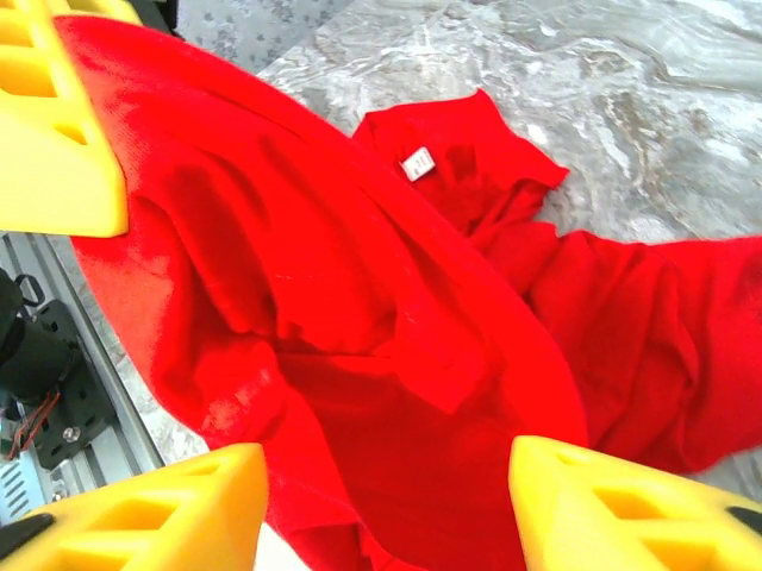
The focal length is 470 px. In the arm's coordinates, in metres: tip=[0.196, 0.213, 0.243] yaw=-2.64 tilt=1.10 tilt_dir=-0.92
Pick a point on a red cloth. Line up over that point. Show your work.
Red cloth: at (292, 297)
Spot straight below the gripper: (495, 567)
Error right in the picture ≈ -0.022 m
Error up in the picture ≈ 0.041 m
Picture right, in the arm's axes = (cos(yaw), sin(yaw)) = (cos(-2.64), sin(-2.64)) = (-0.877, -0.481)
Picture up, in the arm's axes = (-sin(yaw), cos(yaw)) = (0.481, -0.877)
Move = error right × picture right + error up × picture up = -0.022 × (-0.877, -0.481) + 0.041 × (0.481, -0.877) = (0.039, -0.025) m
New position = tip + move = (0.196, 0.213) + (0.039, -0.025) = (0.235, 0.188) m
Distance to move = √(0.039² + (-0.025)²) = 0.046 m
Already lined up (within 0.02 m)? 0.046 ≥ 0.02, so no
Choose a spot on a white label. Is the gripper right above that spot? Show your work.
White label: at (419, 163)
Spot straight below the gripper: (495, 567)
Error right in the picture ≈ -0.020 m
Error up in the picture ≈ 0.348 m
Picture right, in the arm's axes = (cos(yaw), sin(yaw)) = (cos(-2.64), sin(-2.64)) = (-0.877, -0.481)
Picture up, in the arm's axes = (-sin(yaw), cos(yaw)) = (0.481, -0.877)
Move = error right × picture right + error up × picture up = -0.020 × (-0.877, -0.481) + 0.348 × (0.481, -0.877) = (0.185, -0.296) m
New position = tip + move = (0.196, 0.213) + (0.185, -0.296) = (0.381, -0.083) m
Distance to move = √(0.185² + (-0.296)²) = 0.349 m
Lined up (within 0.02 m)? 0.349 ≥ 0.02, so no
